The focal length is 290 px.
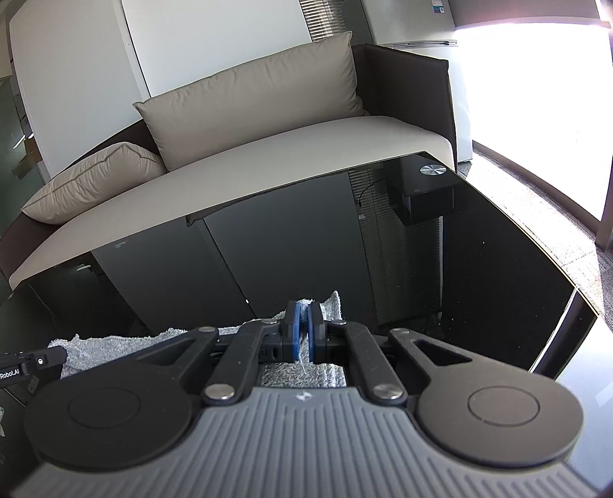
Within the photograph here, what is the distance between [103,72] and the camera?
3.550 feet

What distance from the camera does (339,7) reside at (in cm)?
126.2

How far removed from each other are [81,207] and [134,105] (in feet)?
1.878

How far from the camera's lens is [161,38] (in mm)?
1059

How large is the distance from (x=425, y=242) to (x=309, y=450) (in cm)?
23.4

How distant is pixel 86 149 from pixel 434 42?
2.020 metres

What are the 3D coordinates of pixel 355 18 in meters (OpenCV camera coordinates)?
(0.257, -1.137, 1.101)

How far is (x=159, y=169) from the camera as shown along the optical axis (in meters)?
1.211

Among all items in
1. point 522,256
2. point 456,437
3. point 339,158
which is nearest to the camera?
point 456,437

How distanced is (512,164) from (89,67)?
2.364 metres

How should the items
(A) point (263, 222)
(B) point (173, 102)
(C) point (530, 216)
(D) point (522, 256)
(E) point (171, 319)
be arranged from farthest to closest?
1. (B) point (173, 102)
2. (C) point (530, 216)
3. (A) point (263, 222)
4. (E) point (171, 319)
5. (D) point (522, 256)

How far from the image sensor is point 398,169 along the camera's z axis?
1.290ft

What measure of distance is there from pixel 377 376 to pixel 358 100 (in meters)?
1.181

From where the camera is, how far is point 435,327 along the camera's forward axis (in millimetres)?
172

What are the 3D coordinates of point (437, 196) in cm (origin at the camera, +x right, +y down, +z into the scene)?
(15.4, -5.3, 30.3)

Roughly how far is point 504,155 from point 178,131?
1.559 meters

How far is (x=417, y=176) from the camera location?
358mm

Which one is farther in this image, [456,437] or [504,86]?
[504,86]

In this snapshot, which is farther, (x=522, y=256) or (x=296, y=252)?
(x=296, y=252)

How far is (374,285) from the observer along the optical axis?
22.2 cm

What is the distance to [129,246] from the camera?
458 millimetres

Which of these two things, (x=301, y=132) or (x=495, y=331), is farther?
(x=301, y=132)

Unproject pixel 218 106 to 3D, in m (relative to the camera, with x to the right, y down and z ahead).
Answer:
(-0.343, -0.538, 1.005)
